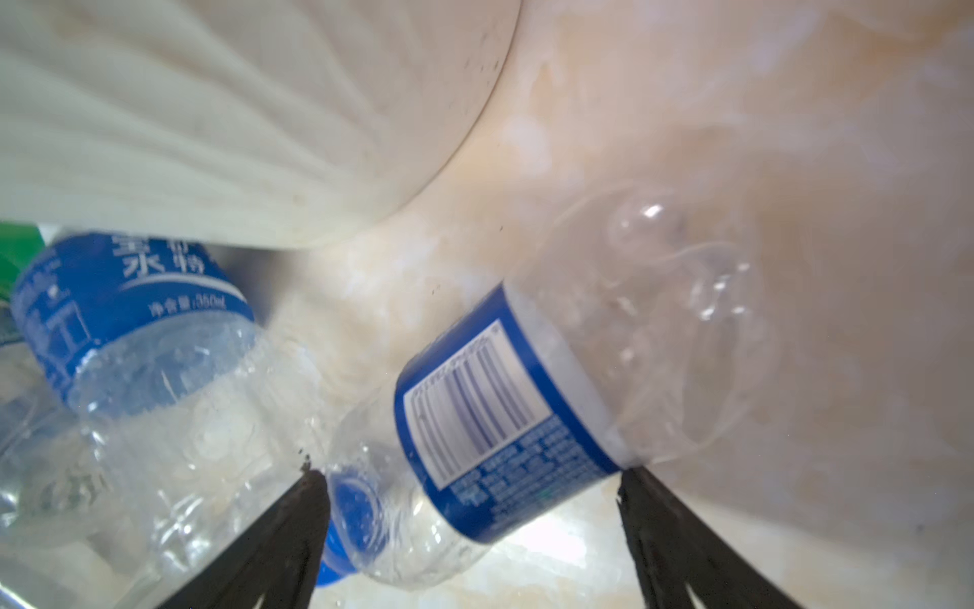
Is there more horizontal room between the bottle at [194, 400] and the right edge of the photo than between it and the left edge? Yes.
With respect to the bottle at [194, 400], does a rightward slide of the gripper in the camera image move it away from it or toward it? Away from it.
